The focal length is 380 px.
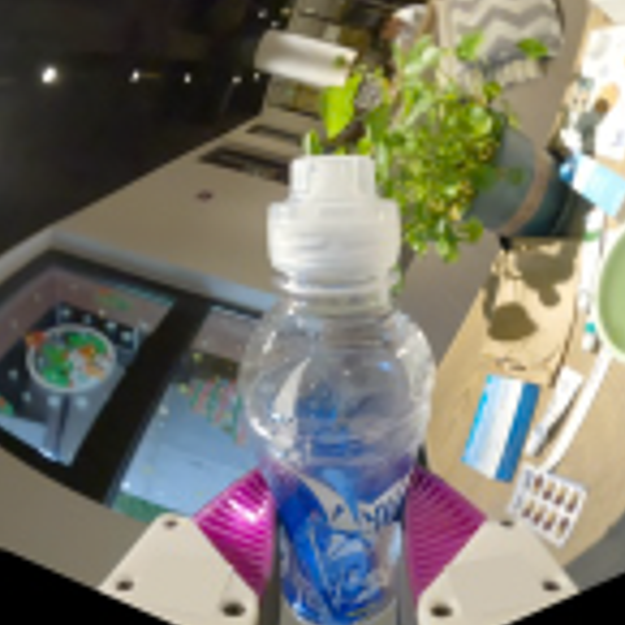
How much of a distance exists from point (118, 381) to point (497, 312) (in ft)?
4.128

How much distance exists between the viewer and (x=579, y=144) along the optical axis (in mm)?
330

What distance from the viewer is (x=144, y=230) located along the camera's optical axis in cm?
198.7

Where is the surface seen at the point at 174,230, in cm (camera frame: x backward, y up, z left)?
(-208.4, 48.0, 81.9)

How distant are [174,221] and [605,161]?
227.8 centimetres

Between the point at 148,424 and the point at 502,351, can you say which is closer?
the point at 502,351

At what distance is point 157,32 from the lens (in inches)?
87.52

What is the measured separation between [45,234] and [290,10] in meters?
5.198

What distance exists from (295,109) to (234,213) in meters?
4.032

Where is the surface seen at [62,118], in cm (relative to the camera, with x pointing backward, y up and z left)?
(-167.4, 118.6, 157.4)

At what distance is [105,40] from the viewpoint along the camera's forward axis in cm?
172.0

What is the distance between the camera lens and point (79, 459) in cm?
89.0

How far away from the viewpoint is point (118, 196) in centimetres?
230.2

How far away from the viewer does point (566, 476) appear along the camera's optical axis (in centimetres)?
24.5

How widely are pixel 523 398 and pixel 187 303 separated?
64.28 inches

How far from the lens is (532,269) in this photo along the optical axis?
355 millimetres

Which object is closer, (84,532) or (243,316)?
(84,532)

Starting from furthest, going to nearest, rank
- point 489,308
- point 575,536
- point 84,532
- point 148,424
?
point 148,424, point 84,532, point 489,308, point 575,536

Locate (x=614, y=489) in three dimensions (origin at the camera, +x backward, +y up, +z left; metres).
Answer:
(-0.187, -0.134, -0.223)

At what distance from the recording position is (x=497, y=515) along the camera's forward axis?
1.027 ft

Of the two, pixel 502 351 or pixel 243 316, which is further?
pixel 243 316

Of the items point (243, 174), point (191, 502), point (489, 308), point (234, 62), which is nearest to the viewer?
point (489, 308)

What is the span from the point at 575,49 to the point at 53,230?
97.15 inches
